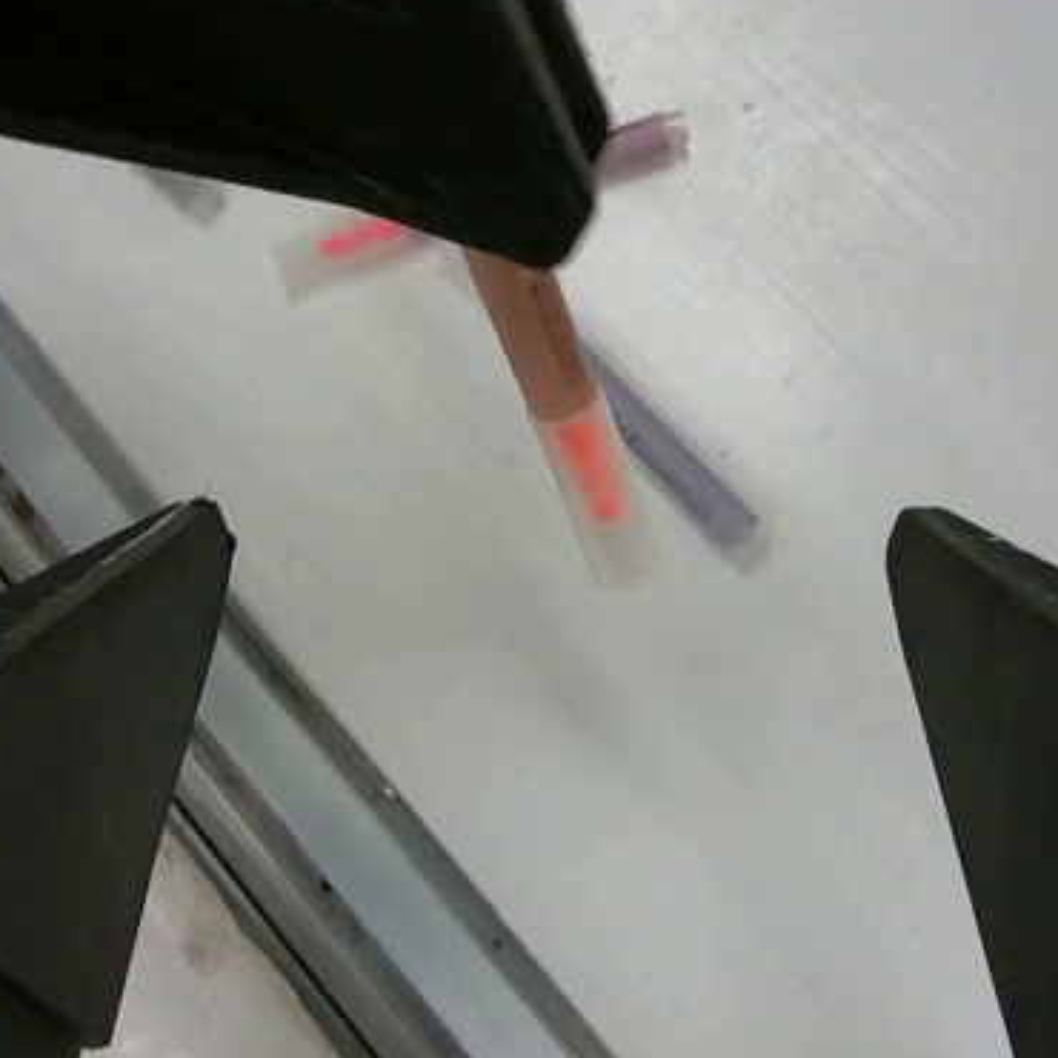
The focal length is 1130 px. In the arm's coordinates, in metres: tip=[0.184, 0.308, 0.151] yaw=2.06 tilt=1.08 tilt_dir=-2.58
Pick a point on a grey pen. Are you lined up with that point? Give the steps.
Grey pen: pixel (684, 476)
Where the gripper would land if lowered vertically: (636, 575)
Offset right in the image ~ 0.013 m
Offset up in the image ~ 0.025 m
Image right, in the arm's axes = (cos(yaw), sin(yaw)) = (cos(2.06), sin(2.06)) = (-0.470, 0.883)
Image up, in the arm's axes = (-sin(yaw), cos(yaw)) = (-0.883, -0.470)
Move = offset right * image right + offset up * image up = 0.013 * (-0.470, 0.883) + 0.025 * (-0.883, -0.470) = (-0.028, 0.000) m
New position = tip + move = (0.184, 0.308) + (-0.028, 0.000) = (0.156, 0.308) m
Length of the move = sqrt((-0.028)**2 + 0.000**2) = 0.028 m
Lined up (within 0.02 m)? 0.028 >= 0.02, so no
